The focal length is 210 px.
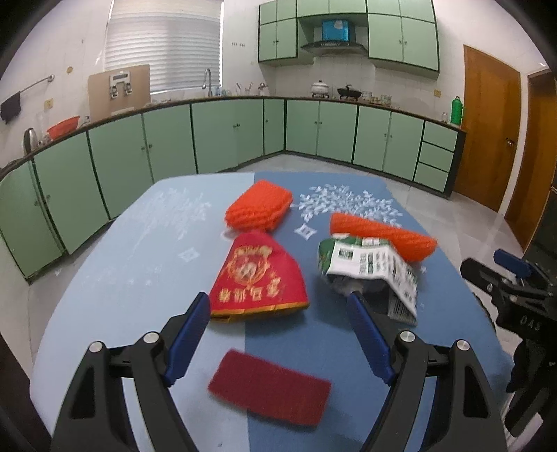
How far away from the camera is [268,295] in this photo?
17.4 cm

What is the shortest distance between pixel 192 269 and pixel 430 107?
285.2 cm

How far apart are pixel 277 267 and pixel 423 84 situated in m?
2.851

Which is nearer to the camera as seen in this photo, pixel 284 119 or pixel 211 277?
pixel 211 277

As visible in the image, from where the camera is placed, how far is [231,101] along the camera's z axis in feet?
5.464

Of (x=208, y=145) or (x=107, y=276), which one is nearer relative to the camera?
(x=107, y=276)

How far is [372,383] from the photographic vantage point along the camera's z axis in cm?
12.7

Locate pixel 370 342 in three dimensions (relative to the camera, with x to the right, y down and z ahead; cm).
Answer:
(3.9, 4.6, 7.7)

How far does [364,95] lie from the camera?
182.4 cm

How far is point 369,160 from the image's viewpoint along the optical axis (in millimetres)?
2072

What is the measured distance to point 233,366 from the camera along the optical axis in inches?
5.23

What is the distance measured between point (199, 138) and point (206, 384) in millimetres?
1848

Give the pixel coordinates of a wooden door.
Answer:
(490,129)

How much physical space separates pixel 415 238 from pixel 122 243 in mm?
402

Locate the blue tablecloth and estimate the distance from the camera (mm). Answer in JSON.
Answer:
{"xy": [132, 271], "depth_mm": 224}

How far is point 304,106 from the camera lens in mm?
2171

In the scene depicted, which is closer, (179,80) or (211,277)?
(211,277)

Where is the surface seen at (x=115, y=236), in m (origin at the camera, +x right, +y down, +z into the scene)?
(-0.276, 0.000, 0.282)

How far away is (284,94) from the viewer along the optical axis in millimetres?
2691
